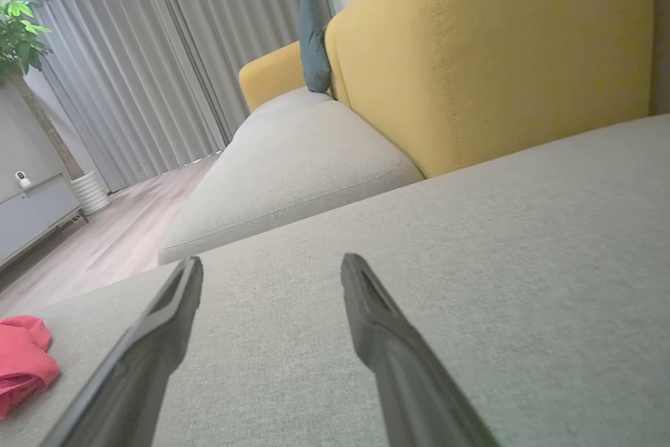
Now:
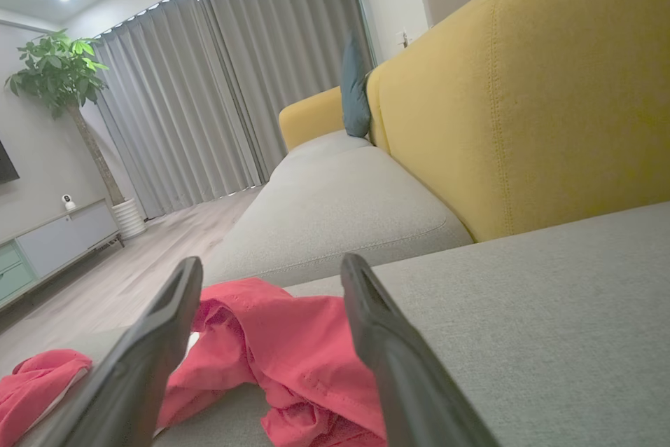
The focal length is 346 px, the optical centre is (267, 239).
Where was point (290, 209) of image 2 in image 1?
[250, 165]
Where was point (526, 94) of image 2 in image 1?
[469, 26]
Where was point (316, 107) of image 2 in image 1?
[276, 63]
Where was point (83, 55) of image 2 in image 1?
[21, 17]
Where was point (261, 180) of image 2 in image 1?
[225, 144]
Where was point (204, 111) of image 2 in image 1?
[160, 74]
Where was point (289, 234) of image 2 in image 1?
[249, 189]
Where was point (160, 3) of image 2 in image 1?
out of view
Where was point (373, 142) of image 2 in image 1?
[334, 96]
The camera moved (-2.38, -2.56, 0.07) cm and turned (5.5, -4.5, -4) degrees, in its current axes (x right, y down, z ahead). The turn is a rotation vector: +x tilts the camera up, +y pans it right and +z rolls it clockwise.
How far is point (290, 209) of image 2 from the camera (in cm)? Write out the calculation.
Same point in image 1: (250, 165)
Lens distortion: small
Without the rotation = (250, 165) rotated by (-5.5, 4.5, 4) degrees = (281, 199)
Parallax in y = 199 - 209 = -10 px
Pixels from centre = 199 - 239 = -40 px
Depth = (focal length * move down - pixels from centre * move ahead) / parallax = (346 * (-2.56) - (-40) * 0.07) / (-10) = (-885.76 - (-2.8)) / (-10) = -882.96 / (-10) = 88.3 cm
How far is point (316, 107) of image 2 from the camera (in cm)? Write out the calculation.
Same point in image 1: (276, 63)
Lens distortion: small
Without the rotation = (276, 63) rotated by (-5.5, 4.5, 4) degrees = (313, 104)
Parallax in x = 313 - 316 = -3 px, too small to triangulate
Depth by eye ~ 272.0 cm
